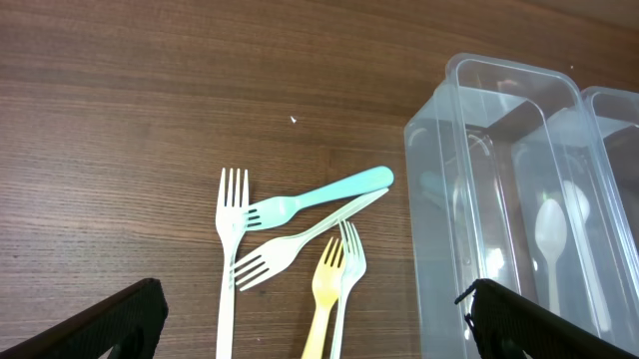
(1) fingertips to the white spoon at column 551, row 232 under 25 in? (Y/N)
Solution: Y
(2) Let me know the depth of the yellow fork at column 326, row 278. (Unit: inches)
Solution: Maybe 10.8 in.
(3) Is the thin white utensil at column 267, row 260 less than 18 in from the gripper's fingertips? (Y/N)
Solution: Y
